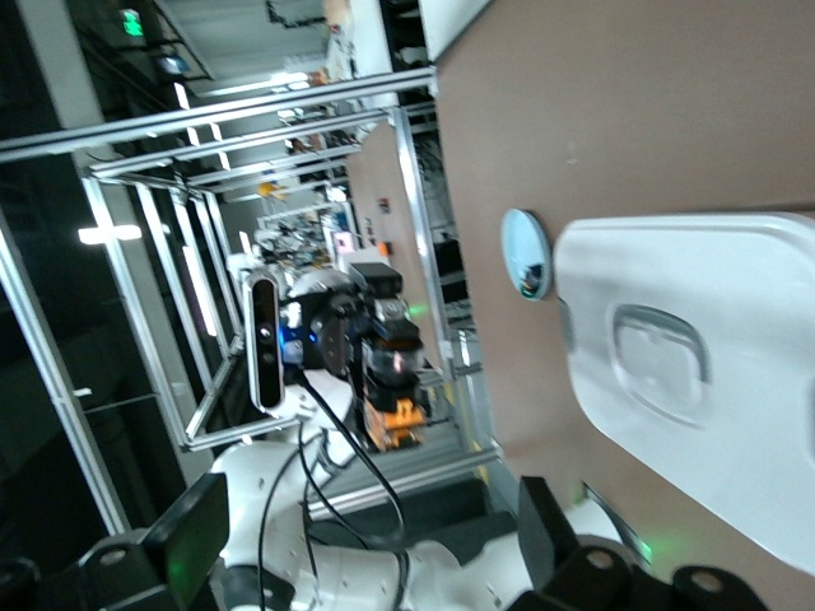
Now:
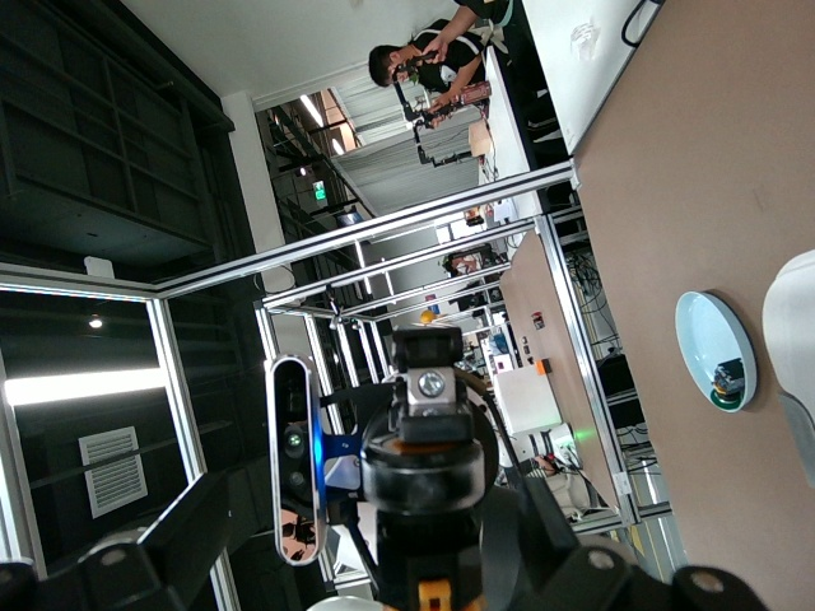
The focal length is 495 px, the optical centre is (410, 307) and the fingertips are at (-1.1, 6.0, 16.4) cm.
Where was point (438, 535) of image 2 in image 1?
[406, 381]
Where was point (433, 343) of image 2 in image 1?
[387, 283]
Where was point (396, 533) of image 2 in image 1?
[385, 380]
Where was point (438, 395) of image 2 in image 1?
[396, 315]
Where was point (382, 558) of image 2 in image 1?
[375, 392]
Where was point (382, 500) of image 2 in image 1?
[377, 366]
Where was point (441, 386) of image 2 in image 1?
[397, 310]
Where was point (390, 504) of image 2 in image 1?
[380, 368]
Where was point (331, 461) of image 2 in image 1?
[285, 345]
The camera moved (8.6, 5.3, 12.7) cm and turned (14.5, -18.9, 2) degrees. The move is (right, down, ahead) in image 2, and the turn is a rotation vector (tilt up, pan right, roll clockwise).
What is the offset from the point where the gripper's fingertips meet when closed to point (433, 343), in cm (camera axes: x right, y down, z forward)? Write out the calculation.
Match in image 1: (387, 283)
Lens distortion: small
Corrected for the turn = (387, 283) rotated by (-14.5, 18.9, -2) degrees = (558, 410)
Shift in x = 558 - 433 = 125 px
Pixels from centre = 558 - 410 = 148 px
Depth = (focal length * move right - pixels from centre * move ahead) / shift = (495 * 8.6 - 148 * 12.7) / 125 = (4257 - 1879.6) / 125 = 2377.4 / 125 = 19.0 cm
Right of the camera = (x - centre x) * depth / focal length = (433 - 410) * 19.0 / 495 = 0.9 cm
Down from the camera = (y - centre y) * depth / focal length = (343 - 307) * 19.0 / 495 = 1.4 cm
From the fingertips = (right, down, depth) - fingertips = (0.9, 1.4, 19.0) - (-1.1, 6.0, 16.4) = (2.0, -4.6, 2.6) cm
If I closed now, would that point be between the fingertips? no
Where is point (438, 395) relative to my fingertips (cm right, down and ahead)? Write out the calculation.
Match in image 1: (396, 315)
Lens distortion: small
Corrected for the turn = (396, 315) rotated by (-14.5, 18.9, -2) degrees = (570, 446)
Shift in x = 570 - 438 = 132 px
Pixels from centre = 570 - 410 = 160 px
Depth = (focal length * move right - pixels from centre * move ahead) / shift = (495 * 8.6 - 160 * 12.7) / 132 = (4257 - 2032) / 132 = 2225 / 132 = 16.9 cm
Right of the camera = (x - centre x) * depth / focal length = (438 - 410) * 16.9 / 495 = 1.0 cm
Down from the camera = (y - centre y) * depth / focal length = (395 - 307) * 16.9 / 495 = 3.0 cm
From the fingertips = (right, down, depth) - fingertips = (1.0, 3.0, 16.9) - (-1.1, 6.0, 16.4) = (2.1, -3.0, 0.5) cm
If I closed now, would that point be between the fingertips? no
